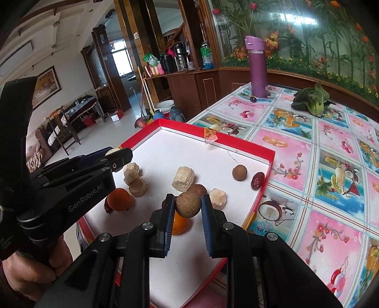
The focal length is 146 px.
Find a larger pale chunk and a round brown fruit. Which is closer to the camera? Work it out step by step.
Larger pale chunk: at (183, 179), depth ≈ 18.8 cm
Round brown fruit: at (188, 204), depth ≈ 11.0 cm
Depths: 11.0 < 18.8
Answer: round brown fruit
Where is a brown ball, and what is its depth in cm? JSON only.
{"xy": [239, 172], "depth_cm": 19.3}
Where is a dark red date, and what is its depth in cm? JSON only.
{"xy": [107, 205], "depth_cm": 18.7}
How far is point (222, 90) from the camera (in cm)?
137.9
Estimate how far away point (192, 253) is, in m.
0.137
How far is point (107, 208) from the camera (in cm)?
18.6
